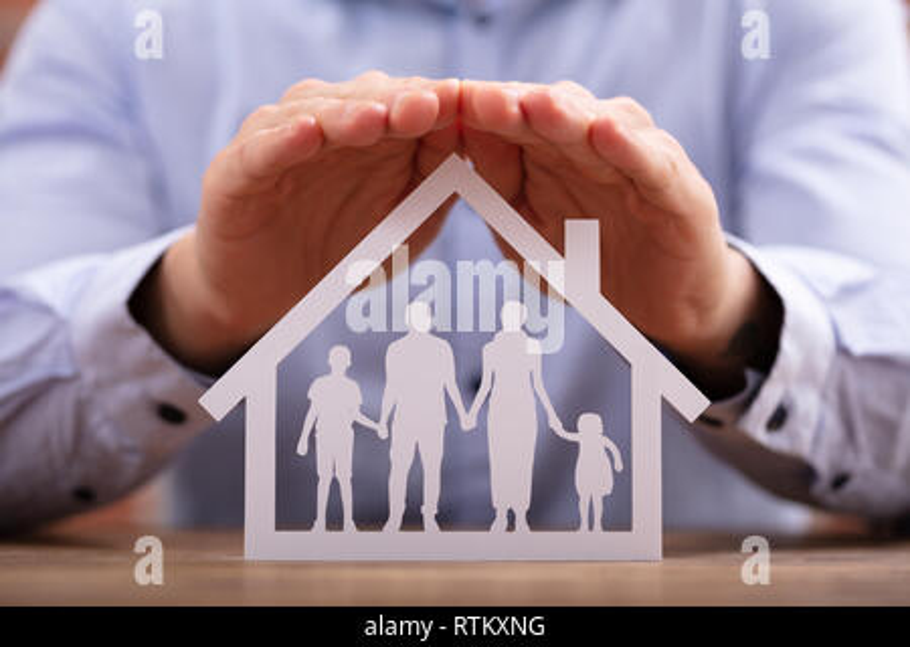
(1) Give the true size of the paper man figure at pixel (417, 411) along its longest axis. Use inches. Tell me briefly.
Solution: It measures roughly 3.0 in.
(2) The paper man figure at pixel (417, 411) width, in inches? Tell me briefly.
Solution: I'd put it at 1.1 in.
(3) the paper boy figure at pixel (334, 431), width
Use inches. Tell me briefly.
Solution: It measures about 1.0 in.
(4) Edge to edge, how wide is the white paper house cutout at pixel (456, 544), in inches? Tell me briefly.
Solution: Probably around 6.0 in.
